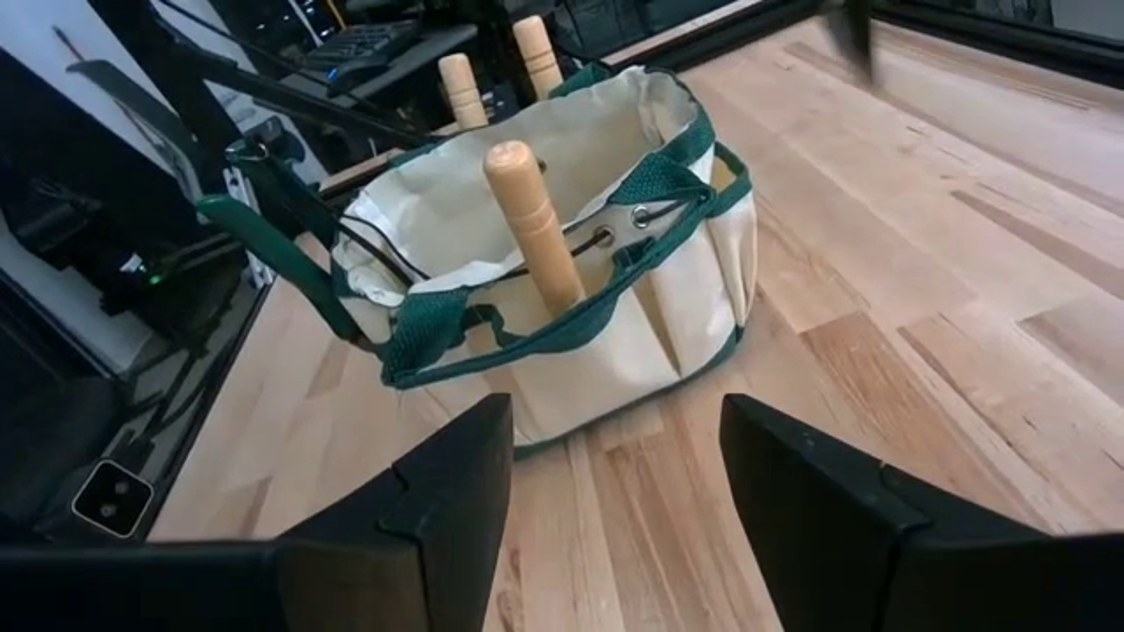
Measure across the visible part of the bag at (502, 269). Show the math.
True size ≈ 21.2 cm
Edge pixels: (322, 312), (754, 211)
Size in pixels = √((754 - 322)² + (312 - 211)²) = 444 px
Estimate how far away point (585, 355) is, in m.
0.262
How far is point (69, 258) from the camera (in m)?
0.731
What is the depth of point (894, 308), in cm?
31.1
